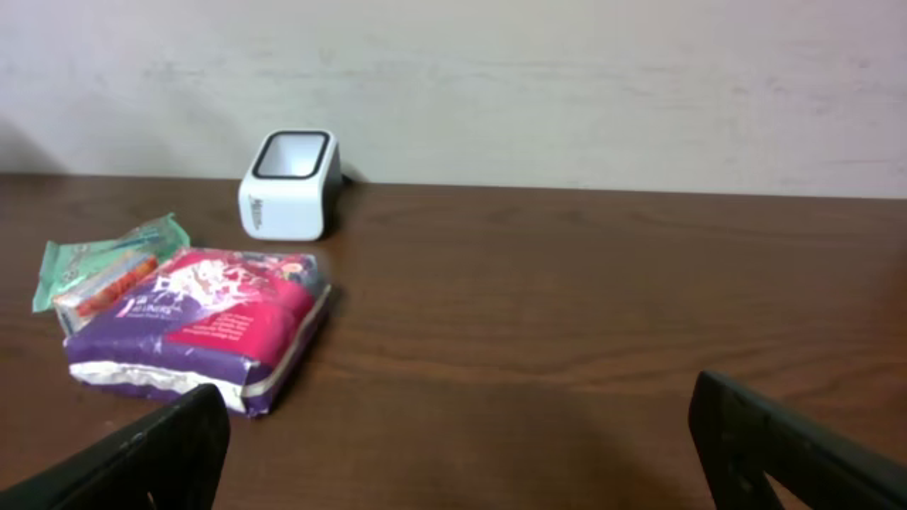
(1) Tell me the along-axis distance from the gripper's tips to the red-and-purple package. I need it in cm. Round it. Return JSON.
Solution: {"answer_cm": 17}
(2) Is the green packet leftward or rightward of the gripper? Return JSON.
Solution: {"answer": "left"}
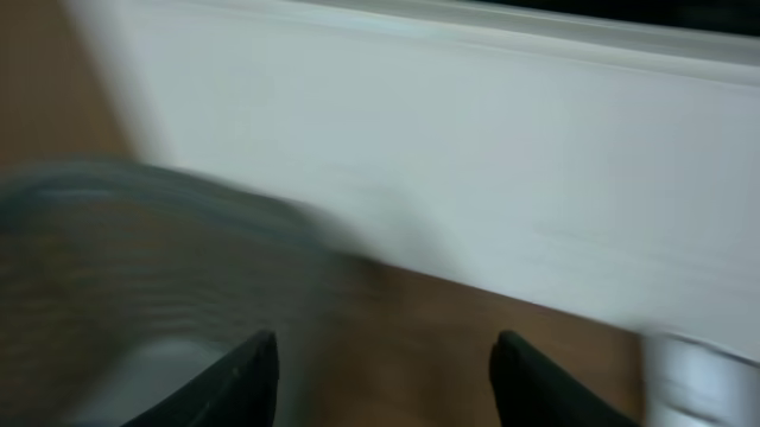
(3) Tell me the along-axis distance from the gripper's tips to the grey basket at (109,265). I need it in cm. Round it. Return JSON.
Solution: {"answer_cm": 26}
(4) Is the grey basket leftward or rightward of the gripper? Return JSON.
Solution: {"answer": "left"}
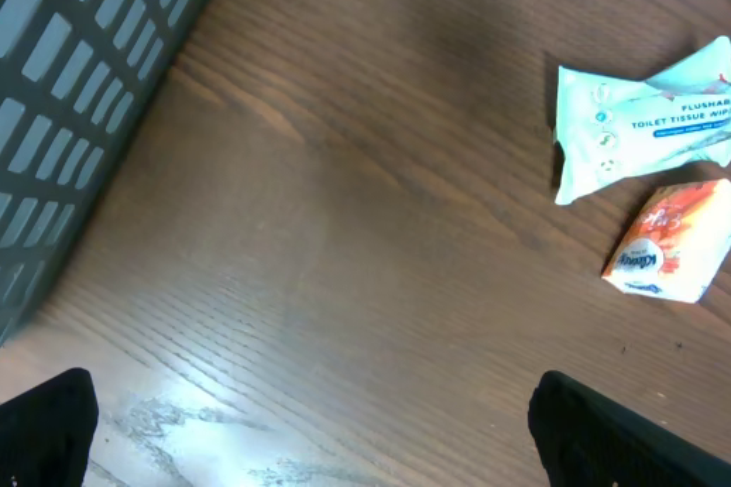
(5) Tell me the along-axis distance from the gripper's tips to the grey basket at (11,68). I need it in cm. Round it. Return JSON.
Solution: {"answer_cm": 10}
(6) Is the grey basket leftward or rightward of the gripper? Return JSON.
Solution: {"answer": "left"}
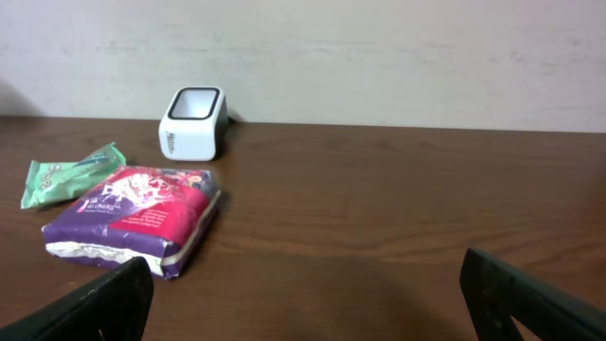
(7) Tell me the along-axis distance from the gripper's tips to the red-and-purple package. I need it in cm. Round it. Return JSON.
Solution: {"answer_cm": 17}
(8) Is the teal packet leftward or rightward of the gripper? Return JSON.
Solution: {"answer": "left"}
